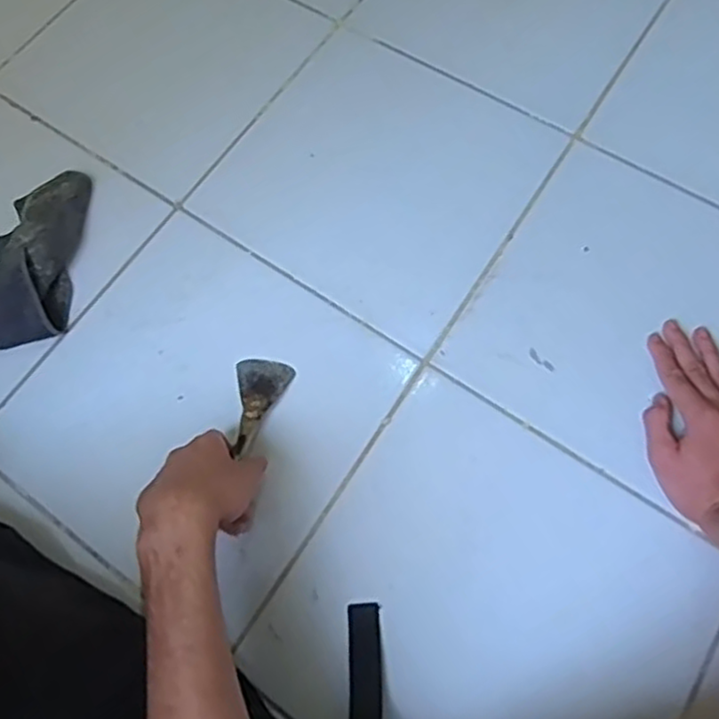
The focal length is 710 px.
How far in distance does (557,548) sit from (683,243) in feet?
1.025

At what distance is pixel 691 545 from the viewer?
0.619 meters

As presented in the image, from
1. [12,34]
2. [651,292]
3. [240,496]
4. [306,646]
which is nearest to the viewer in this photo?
[240,496]

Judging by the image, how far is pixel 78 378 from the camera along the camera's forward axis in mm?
666

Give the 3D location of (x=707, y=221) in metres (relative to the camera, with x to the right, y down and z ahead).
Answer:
(0.337, -0.137, 0.707)

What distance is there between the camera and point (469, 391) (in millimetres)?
660

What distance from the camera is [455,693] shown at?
594 mm

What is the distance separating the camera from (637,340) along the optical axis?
67.4 centimetres

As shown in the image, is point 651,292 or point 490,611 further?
point 651,292

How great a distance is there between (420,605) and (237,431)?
207 millimetres

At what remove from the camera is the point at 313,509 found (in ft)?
2.056

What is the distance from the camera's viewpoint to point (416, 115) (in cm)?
74.3

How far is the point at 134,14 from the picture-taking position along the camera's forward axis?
81.7 centimetres

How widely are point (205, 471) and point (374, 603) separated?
19.5cm

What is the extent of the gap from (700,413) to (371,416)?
0.268m

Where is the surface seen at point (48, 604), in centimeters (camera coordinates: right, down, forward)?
(-23.5, 18.2, 54.8)

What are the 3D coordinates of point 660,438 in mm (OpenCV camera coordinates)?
(247, 62, 620)

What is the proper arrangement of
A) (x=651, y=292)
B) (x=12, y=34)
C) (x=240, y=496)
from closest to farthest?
(x=240, y=496) → (x=651, y=292) → (x=12, y=34)

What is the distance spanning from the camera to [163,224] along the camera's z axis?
0.710 metres

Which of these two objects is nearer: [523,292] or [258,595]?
[258,595]

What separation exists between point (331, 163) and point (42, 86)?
0.356 m

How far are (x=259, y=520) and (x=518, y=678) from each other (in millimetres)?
237

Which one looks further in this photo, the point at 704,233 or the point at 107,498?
the point at 704,233
